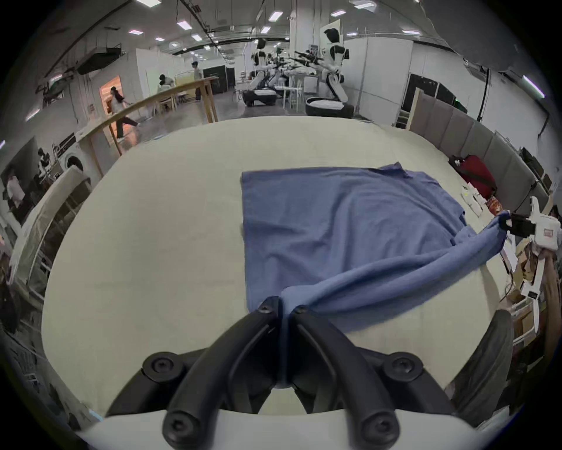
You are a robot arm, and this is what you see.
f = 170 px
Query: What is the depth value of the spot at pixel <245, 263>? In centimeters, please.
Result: 24.0cm
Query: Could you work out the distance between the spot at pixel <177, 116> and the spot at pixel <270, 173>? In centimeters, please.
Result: 500.5cm
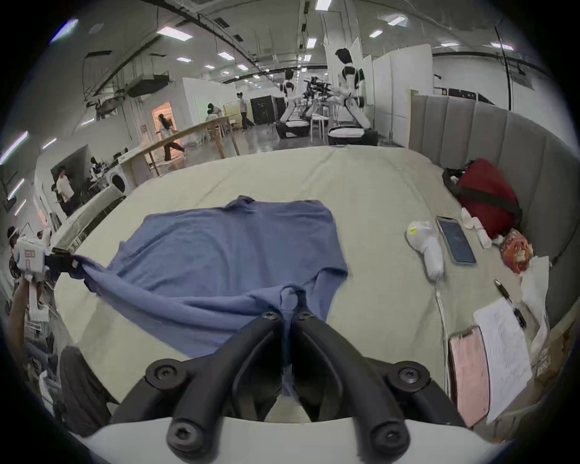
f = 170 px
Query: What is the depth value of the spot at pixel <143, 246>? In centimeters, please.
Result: 37.5cm
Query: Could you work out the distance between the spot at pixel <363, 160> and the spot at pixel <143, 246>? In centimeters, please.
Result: 85.5cm
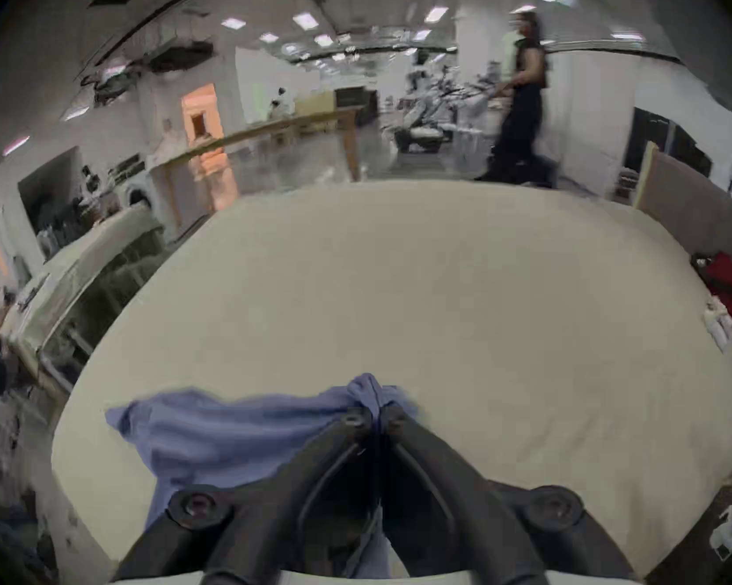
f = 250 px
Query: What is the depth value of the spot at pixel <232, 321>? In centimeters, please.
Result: 41.1cm
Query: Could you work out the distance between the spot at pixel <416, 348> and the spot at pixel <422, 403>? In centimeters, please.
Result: 8.2cm
